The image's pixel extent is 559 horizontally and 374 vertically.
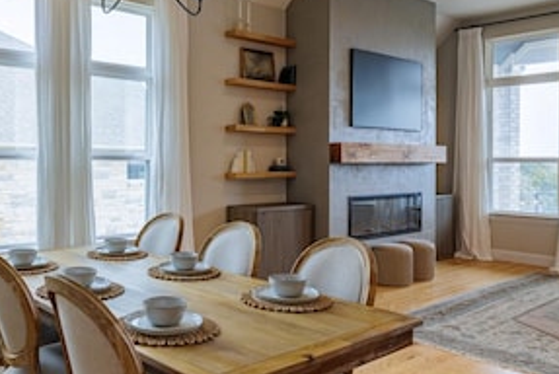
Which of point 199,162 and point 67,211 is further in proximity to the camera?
point 199,162

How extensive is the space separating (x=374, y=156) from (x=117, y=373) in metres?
4.69

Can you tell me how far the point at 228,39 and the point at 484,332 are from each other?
3.17m

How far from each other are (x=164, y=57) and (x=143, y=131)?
2.10ft

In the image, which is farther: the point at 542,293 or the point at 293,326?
the point at 542,293

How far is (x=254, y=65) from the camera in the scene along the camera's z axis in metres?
5.31

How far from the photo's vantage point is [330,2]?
535cm

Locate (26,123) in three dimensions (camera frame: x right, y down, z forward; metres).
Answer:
(-1.83, -0.46, 3.64)

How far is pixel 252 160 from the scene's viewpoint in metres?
5.36

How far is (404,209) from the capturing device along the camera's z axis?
652 cm

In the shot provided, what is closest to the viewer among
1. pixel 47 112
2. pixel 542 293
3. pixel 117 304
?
pixel 117 304

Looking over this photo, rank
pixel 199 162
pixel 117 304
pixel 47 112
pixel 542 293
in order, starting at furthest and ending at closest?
pixel 542 293, pixel 199 162, pixel 47 112, pixel 117 304

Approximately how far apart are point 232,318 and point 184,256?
26.2 inches

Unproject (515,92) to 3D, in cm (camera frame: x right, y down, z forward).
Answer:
(285, -121, 755)

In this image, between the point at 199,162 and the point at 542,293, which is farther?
the point at 542,293

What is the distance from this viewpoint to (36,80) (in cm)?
358

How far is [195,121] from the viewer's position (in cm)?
481

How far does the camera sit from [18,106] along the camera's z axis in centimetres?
360

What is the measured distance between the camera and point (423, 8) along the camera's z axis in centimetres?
670

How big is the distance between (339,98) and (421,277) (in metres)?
2.04

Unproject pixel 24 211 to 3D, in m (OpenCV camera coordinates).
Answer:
(-1.84, 0.18, 3.65)

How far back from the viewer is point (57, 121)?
143 inches

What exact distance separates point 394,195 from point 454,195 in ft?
5.86
